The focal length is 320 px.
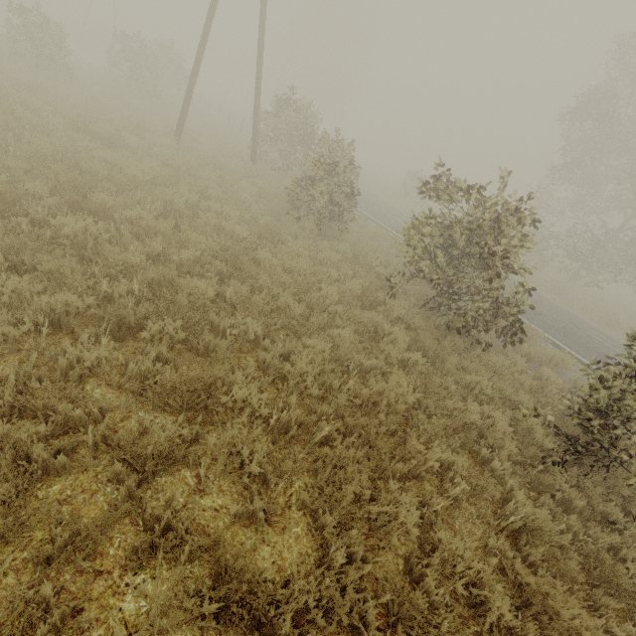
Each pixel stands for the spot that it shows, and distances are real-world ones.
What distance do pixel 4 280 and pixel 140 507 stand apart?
326cm

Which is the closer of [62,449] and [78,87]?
[62,449]

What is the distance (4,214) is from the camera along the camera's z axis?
197 inches

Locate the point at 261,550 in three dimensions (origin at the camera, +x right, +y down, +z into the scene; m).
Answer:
(-0.50, 2.08, 2.85)

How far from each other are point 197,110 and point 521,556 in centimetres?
3046

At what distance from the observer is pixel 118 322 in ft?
12.9

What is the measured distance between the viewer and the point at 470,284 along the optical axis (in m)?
6.82

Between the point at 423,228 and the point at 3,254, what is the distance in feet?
22.9

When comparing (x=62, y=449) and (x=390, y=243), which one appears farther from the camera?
(x=390, y=243)

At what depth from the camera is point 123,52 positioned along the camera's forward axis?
1820cm

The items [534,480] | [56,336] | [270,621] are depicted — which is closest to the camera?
[270,621]

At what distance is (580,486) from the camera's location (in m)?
4.65

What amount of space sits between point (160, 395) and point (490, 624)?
3818mm

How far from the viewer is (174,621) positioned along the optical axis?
7.49 feet

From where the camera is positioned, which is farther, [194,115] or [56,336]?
[194,115]

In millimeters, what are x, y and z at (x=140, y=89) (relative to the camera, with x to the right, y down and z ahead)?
(-10738, -13806, 19250)

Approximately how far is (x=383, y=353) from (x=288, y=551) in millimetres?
3767

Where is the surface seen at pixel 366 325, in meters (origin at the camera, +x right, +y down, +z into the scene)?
(0.99, 0.15, 6.52)

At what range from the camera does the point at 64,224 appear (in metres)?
5.23

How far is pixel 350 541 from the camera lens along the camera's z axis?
9.63 ft

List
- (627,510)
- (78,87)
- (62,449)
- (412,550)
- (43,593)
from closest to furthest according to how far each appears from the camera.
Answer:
(43,593)
(62,449)
(412,550)
(627,510)
(78,87)
